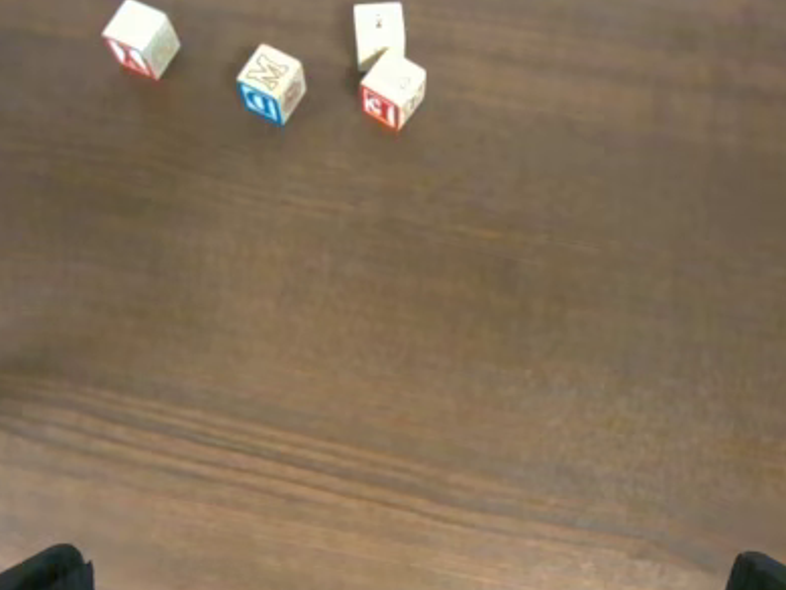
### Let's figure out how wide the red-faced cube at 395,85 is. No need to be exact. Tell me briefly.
The red-faced cube at 395,85 measures 4 cm across.

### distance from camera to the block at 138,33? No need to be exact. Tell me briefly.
From the lens, the block at 138,33 is about 41 cm away.

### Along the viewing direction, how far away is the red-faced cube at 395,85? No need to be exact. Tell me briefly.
The z-distance from the camera to the red-faced cube at 395,85 is 41 cm.

